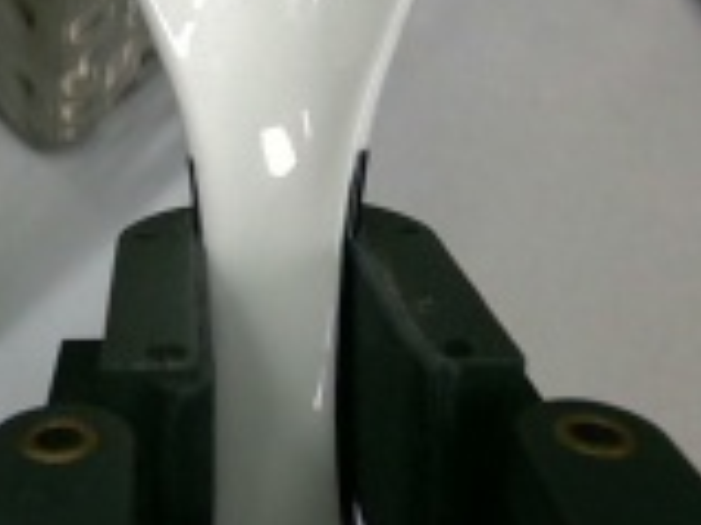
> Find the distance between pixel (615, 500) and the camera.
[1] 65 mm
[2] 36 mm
1
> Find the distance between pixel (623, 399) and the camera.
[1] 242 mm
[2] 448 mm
1
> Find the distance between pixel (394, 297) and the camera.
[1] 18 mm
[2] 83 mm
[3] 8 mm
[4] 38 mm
2
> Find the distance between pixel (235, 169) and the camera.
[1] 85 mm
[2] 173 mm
1
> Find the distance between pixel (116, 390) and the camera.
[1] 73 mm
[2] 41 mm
1
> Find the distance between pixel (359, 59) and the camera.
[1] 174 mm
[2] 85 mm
2
